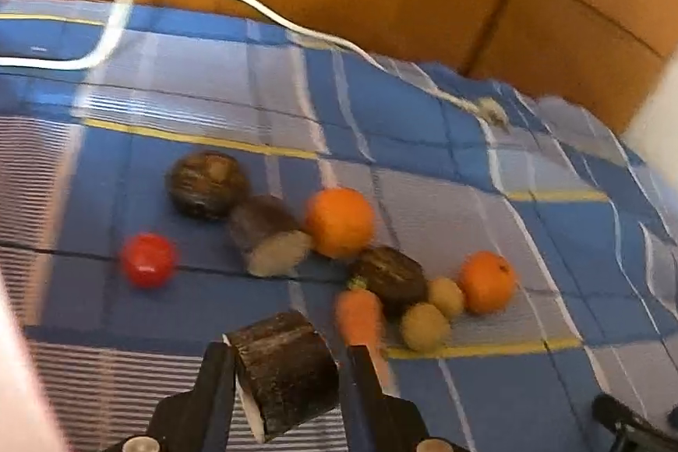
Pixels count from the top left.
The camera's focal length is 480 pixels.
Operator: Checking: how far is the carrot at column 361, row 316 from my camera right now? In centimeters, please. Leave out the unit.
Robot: 23.2
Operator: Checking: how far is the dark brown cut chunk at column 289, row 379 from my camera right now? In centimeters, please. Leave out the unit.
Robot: 12.1
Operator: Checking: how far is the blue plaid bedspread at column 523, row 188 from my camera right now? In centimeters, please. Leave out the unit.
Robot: 40.1
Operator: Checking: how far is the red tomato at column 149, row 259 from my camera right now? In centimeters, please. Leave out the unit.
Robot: 21.3
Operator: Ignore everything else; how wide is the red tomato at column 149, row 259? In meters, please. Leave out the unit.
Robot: 0.028
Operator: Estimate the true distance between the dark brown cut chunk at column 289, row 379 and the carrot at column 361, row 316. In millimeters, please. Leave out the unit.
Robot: 117
